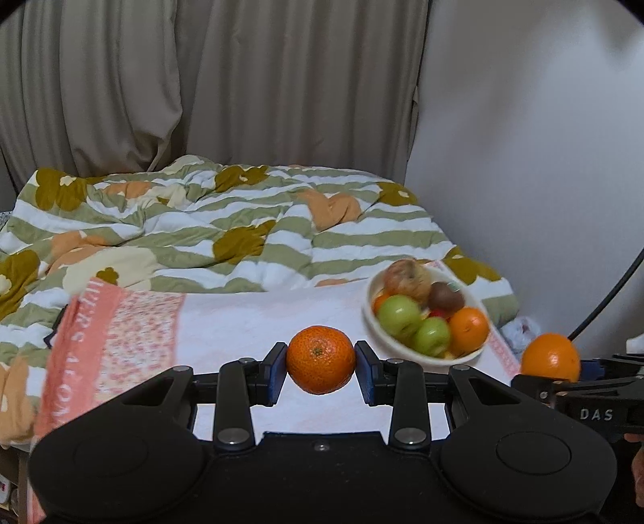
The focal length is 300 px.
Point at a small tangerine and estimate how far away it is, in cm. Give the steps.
Pixel: (321, 360)
Edge pixels: (321, 325), (321, 394)
Span in pixels = 394 − 325 = 69 px
True span ≈ 3.3 cm
Depth = focal length × true span ÷ span in pixels = 300 × 3.3 ÷ 69 = 14.3 cm
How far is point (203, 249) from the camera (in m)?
0.78
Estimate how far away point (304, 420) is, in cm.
30.8
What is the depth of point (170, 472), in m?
0.04
